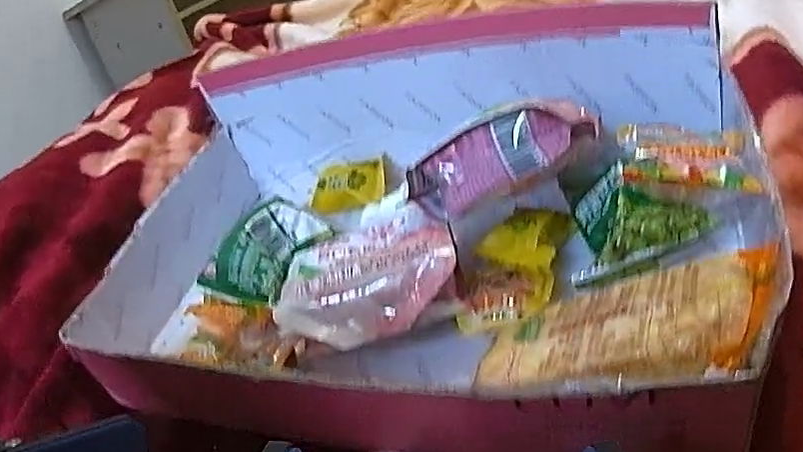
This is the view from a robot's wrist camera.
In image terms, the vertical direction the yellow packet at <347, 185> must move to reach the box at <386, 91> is up.
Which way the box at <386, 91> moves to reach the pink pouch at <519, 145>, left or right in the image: right.
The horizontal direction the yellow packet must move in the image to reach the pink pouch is right.
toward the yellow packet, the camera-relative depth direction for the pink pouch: farther
